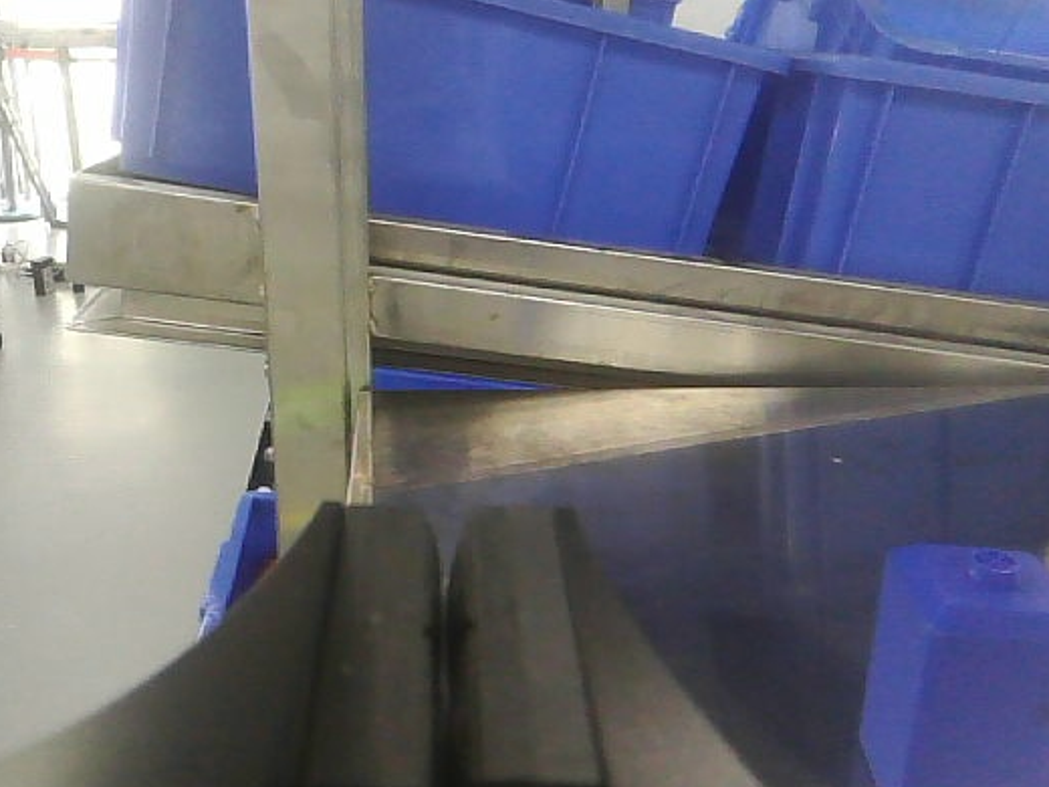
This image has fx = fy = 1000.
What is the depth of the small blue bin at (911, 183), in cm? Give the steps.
Actual span ~ 14.5 cm
Edges: (898, 282), (927, 68)
Apparent span = sqrt((927 - 898)**2 + (282 - 68)**2) = 216 px
Distance = focal length * actual span / apparent span = 1000 * 14.5 / 216 = 67.1 cm
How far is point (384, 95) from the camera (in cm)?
68.2
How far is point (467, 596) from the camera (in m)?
0.094
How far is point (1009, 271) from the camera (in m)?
0.708
